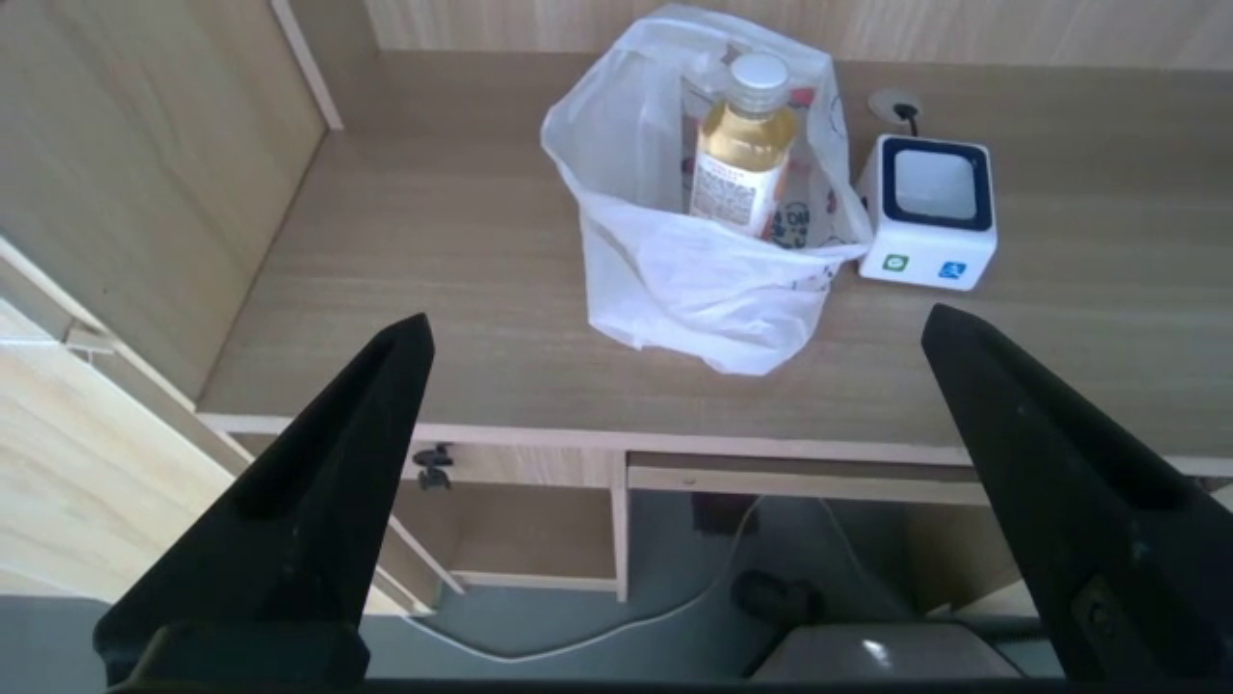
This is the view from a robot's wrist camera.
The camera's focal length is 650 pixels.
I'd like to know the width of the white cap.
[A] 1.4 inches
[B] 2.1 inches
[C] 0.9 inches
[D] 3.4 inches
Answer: [A]
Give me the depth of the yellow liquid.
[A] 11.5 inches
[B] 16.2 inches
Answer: [B]
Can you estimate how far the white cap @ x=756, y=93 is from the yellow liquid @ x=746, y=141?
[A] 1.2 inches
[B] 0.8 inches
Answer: [A]
